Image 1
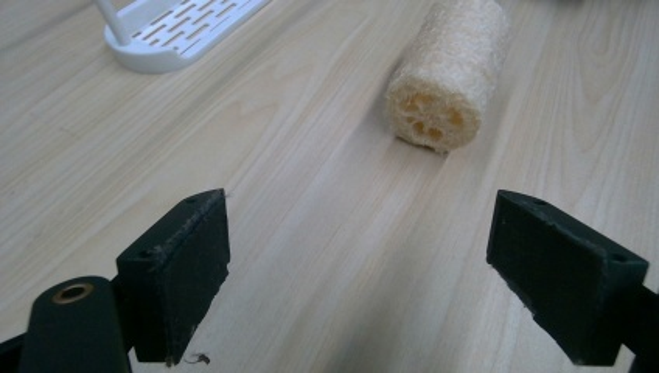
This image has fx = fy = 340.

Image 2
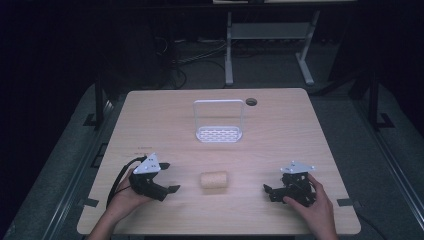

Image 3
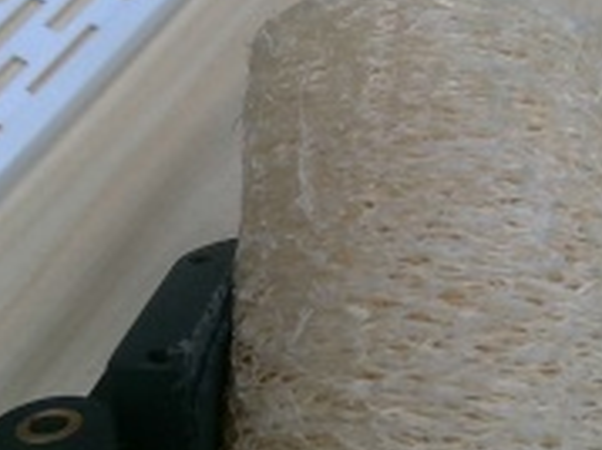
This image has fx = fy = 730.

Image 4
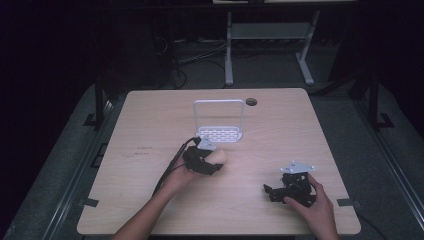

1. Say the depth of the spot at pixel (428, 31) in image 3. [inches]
2.5 inches
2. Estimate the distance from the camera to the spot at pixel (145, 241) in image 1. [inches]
2.7 inches
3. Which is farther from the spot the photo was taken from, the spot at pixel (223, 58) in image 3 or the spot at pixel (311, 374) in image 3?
the spot at pixel (223, 58) in image 3
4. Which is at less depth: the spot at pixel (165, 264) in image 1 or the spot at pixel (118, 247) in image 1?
the spot at pixel (165, 264) in image 1
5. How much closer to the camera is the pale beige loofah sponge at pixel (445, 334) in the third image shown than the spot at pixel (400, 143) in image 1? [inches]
5.2 inches
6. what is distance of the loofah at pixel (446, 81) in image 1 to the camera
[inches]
5.7 inches
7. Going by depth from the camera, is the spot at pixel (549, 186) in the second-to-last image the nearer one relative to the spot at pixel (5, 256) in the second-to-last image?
yep
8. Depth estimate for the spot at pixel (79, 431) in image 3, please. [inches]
2.6 inches
